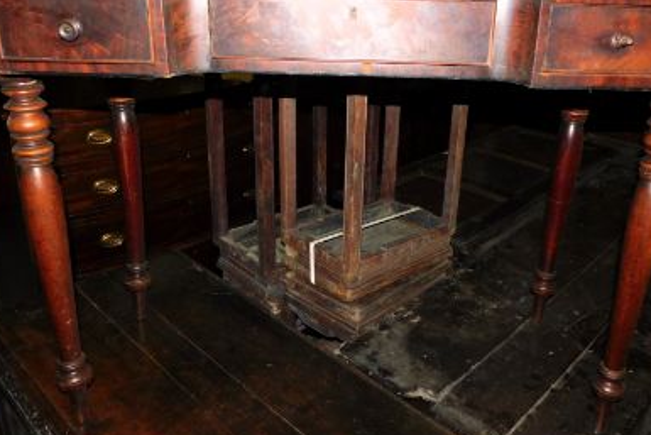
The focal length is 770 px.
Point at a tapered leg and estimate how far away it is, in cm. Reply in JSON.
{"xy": [46, 227], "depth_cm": 144.9}
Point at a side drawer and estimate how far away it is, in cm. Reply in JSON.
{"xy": [621, 41], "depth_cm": 131.2}
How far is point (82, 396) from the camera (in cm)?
160.8
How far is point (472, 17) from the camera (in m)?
1.31
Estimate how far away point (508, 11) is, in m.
1.31
